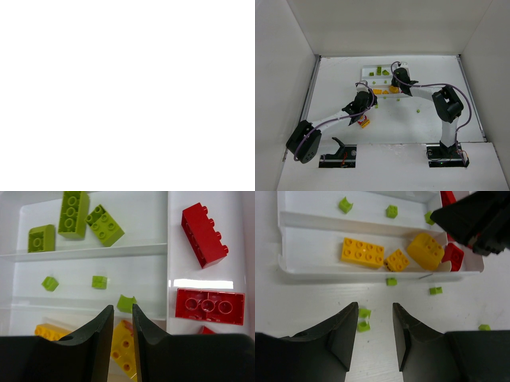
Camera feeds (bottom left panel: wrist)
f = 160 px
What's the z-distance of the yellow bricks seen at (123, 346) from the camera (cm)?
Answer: 16.0 centimetres, roughly.
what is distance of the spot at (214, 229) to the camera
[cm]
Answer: Looks like 18.5 centimetres.
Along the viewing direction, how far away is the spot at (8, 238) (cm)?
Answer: Depth: 25.9 centimetres.
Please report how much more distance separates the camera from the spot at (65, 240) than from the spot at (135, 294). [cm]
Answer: Around 3.9 centimetres, I think.
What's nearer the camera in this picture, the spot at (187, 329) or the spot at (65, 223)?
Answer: The spot at (187, 329) is closer to the camera.
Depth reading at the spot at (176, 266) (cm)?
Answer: Roughly 19.4 centimetres.
